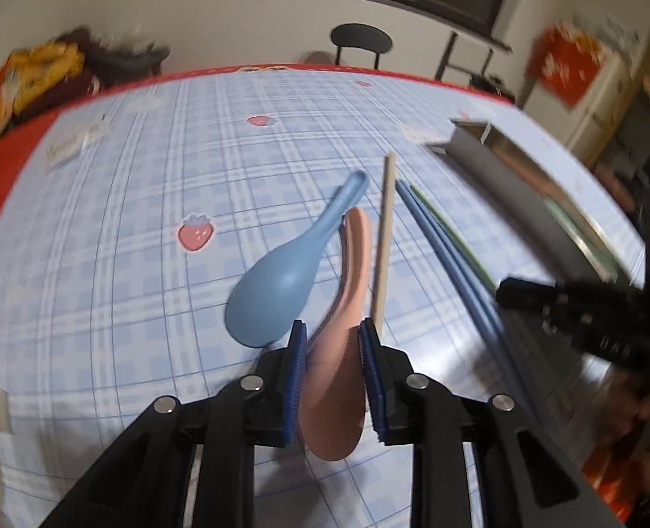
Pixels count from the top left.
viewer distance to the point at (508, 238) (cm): 22.3
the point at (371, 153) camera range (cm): 25.9
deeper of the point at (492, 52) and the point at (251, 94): point at (492, 52)
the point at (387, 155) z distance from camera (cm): 26.2
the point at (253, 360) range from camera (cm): 13.4
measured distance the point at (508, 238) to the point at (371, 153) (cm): 15.4
